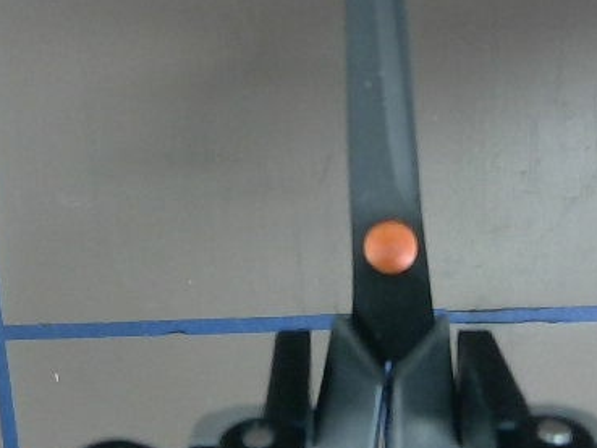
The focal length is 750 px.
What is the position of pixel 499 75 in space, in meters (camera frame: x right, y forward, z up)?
(0.117, 0.429, 0.087)

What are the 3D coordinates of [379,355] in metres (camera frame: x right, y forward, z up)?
(0.015, 0.142, -0.024)

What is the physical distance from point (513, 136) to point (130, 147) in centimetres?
22.8

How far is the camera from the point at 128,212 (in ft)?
1.50

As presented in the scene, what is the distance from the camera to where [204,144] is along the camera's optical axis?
447 mm

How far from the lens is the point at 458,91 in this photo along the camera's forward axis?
17.01 inches

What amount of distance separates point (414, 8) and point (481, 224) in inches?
5.29

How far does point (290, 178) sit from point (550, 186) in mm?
156

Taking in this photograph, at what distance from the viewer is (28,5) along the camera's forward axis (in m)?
0.43

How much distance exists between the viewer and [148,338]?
476 mm

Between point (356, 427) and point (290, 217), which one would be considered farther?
point (290, 217)

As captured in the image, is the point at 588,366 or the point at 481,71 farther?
the point at 588,366

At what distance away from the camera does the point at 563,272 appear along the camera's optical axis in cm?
45.4

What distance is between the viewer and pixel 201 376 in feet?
1.56

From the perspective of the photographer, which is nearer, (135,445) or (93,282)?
(135,445)

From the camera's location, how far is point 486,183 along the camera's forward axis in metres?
0.44

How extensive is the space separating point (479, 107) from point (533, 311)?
0.428 ft

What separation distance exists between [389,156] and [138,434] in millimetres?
400

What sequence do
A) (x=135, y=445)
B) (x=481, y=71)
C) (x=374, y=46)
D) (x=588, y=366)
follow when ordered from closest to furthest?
(x=135, y=445) < (x=374, y=46) < (x=481, y=71) < (x=588, y=366)

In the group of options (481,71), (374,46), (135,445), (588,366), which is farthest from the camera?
(588,366)

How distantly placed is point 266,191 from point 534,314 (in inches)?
7.14

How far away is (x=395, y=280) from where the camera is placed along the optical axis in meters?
0.14

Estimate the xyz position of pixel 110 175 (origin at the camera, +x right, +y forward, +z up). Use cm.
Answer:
(-11.3, 45.4, 2.9)
